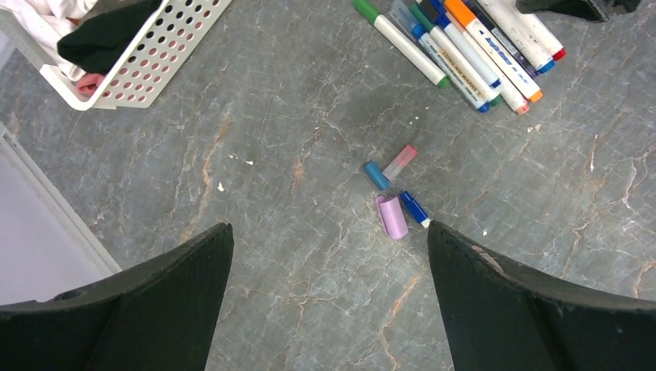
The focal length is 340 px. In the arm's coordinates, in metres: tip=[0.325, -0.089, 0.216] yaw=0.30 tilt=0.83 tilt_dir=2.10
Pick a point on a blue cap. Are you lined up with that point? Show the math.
Blue cap: pixel (381, 182)
Going straight down, the gripper lands at: (378, 188)
Gap right in the picture ≈ 0.003 m
Gap up in the picture ≈ 0.007 m
Picture right, in the arm's axes = (cos(yaw), sin(yaw)) = (cos(0.30), sin(0.30)) = (0.955, 0.296)
Picture up, in the arm's axes = (-sin(yaw), cos(yaw)) = (-0.296, 0.955)
Move = gap right × picture right + gap up × picture up = 0.003 × (0.955, 0.296) + 0.007 × (-0.296, 0.955) = (0.001, 0.008) m
Goal = tip + move = (0.325, -0.089) + (0.001, 0.008) = (0.326, -0.081) m
Distance to move = √(0.001² + 0.008²) = 0.008 m
Lined up (within 0.02 m)? 0.008 < 0.02, so yes
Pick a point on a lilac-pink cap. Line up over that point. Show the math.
Lilac-pink cap: pixel (394, 226)
Going straight down, the gripper lands at: (378, 188)
Gap right in the picture ≈ 0.018 m
Gap up in the picture ≈ -0.035 m
Picture right, in the arm's axes = (cos(yaw), sin(yaw)) = (cos(0.30), sin(0.30)) = (0.955, 0.296)
Picture up, in the arm's axes = (-sin(yaw), cos(yaw)) = (-0.296, 0.955)
Move = gap right × picture right + gap up × picture up = 0.018 × (0.955, 0.296) + (-0.035) × (-0.296, 0.955) = (0.028, -0.028) m
Goal = tip + move = (0.325, -0.089) + (0.028, -0.028) = (0.353, -0.117) m
Distance to move = √(0.028² + (-0.028)²) = 0.040 m
Lined up before moving (within 0.02 m)? 0.040 ≥ 0.02, so no
